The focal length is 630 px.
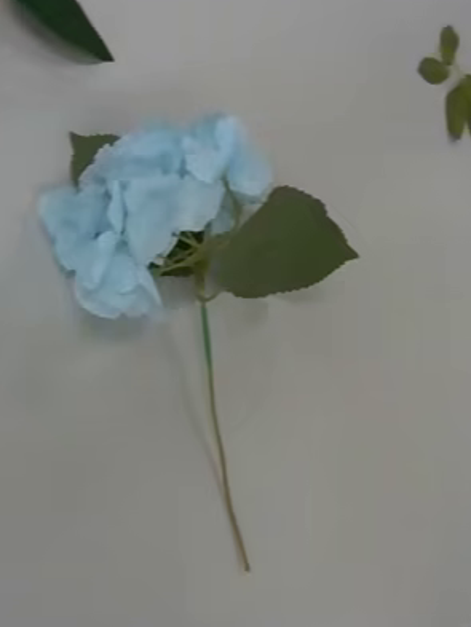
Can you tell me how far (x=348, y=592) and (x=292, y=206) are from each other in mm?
316

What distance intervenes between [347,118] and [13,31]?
29.2 centimetres

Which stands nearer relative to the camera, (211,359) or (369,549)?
(211,359)

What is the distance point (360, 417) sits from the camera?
531mm

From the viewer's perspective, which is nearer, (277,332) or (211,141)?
(211,141)

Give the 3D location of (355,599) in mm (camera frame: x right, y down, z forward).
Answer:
(100, 239, 503)

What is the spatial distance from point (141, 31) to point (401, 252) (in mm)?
298

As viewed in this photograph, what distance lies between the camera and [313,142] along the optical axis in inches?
21.18

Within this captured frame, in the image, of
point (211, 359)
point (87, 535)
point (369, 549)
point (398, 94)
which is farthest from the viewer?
point (398, 94)

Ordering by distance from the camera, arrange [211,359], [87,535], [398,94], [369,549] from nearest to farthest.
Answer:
1. [87,535]
2. [211,359]
3. [369,549]
4. [398,94]

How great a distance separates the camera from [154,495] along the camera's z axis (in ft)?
1.331

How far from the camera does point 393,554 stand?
1.758 ft

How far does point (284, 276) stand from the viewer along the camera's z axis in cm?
45.5

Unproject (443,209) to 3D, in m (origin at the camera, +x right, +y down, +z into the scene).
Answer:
(0.212, -0.105, 0.642)

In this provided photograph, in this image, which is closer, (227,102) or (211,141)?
(211,141)

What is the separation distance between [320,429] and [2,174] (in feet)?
0.976

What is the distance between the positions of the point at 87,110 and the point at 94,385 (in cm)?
17.7

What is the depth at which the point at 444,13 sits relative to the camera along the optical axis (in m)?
0.687

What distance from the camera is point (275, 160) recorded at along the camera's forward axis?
50.9 cm

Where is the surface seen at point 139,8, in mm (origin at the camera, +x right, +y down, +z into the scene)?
(-66, -210, 449)

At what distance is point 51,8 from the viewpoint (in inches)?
15.52

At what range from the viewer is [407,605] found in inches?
21.25

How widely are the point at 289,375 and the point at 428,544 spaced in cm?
23.1
